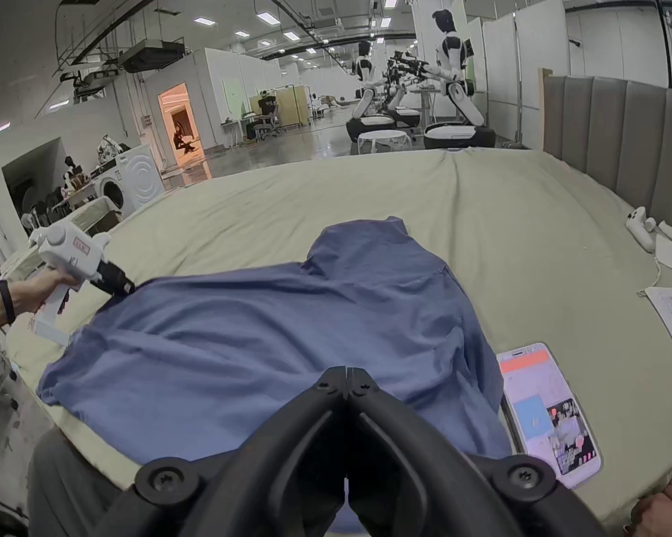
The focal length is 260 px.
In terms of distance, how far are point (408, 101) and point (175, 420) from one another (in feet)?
18.887

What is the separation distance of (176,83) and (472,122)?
7711 millimetres

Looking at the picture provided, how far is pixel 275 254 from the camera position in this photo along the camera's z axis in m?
0.449

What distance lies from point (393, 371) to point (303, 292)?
6.53 inches

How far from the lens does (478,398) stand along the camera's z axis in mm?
180

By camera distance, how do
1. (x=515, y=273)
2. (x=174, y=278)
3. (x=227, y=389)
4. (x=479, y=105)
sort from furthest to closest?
(x=479, y=105) → (x=174, y=278) → (x=515, y=273) → (x=227, y=389)

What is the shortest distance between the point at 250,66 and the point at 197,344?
893.7 centimetres

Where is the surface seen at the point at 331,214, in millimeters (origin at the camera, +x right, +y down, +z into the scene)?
(-10, -115, 546)

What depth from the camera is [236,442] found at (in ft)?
0.618

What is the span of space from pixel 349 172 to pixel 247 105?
812.8 cm

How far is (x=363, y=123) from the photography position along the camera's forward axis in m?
3.398

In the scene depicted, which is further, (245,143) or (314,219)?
(245,143)

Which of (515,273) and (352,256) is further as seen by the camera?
(352,256)

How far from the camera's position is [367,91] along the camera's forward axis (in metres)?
3.201

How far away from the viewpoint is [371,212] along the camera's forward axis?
1.717 feet

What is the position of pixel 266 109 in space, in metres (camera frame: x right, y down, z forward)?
(-2.001, -4.471, 6.325)

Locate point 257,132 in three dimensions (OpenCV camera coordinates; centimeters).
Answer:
(-216.5, -368.5, 630.8)

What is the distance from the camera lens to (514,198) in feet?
1.594

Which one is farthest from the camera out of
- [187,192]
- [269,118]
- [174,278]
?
[269,118]

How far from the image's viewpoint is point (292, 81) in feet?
21.193

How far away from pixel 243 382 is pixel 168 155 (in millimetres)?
8697

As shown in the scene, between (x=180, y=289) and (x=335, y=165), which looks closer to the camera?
(x=180, y=289)

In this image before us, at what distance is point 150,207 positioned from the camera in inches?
39.77
